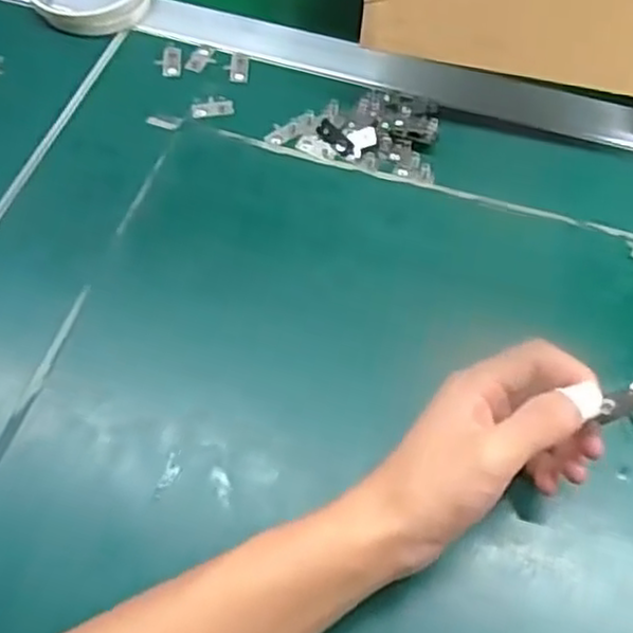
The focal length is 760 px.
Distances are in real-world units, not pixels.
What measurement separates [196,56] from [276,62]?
0.198ft

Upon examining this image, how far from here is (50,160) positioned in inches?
20.53

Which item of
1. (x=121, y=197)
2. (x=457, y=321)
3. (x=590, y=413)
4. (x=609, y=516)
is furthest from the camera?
(x=121, y=197)

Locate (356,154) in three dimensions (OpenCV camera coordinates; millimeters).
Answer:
(27, -112, 519)

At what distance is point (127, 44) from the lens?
22.67 inches

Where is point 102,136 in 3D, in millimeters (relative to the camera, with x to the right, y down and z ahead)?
(-143, -121, 516)

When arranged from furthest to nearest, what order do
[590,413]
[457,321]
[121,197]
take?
[121,197] → [457,321] → [590,413]

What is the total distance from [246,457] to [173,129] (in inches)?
9.36

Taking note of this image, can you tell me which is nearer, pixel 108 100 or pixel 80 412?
pixel 80 412

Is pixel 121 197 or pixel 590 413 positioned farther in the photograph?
pixel 121 197

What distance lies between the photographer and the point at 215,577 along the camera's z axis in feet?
1.093

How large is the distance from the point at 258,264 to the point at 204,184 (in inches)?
3.23

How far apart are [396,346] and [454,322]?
0.124ft

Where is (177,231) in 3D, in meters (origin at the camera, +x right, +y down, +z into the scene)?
(-0.087, -0.055, 0.489)

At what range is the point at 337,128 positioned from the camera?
0.524m

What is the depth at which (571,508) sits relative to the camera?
408mm

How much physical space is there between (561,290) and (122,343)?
0.863ft

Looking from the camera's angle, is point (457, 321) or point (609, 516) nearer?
point (609, 516)

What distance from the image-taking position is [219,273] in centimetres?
46.3

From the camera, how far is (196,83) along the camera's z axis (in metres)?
0.556

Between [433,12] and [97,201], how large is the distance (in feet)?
0.819

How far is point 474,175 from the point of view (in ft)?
1.686

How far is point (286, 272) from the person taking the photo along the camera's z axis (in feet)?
1.498
